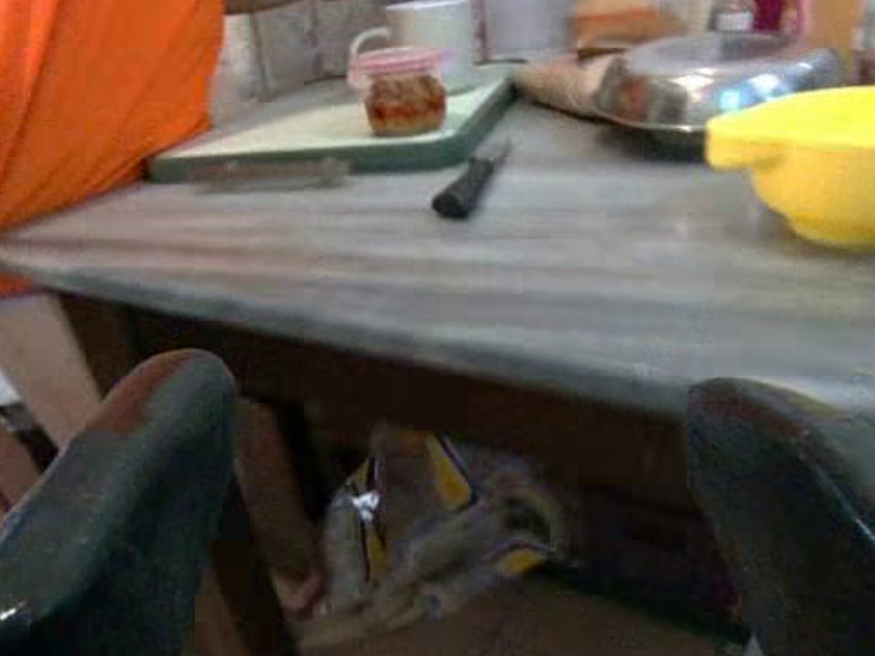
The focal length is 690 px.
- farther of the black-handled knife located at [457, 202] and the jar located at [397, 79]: the jar
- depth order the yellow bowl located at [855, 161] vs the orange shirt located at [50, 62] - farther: the orange shirt
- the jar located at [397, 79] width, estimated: 61 mm
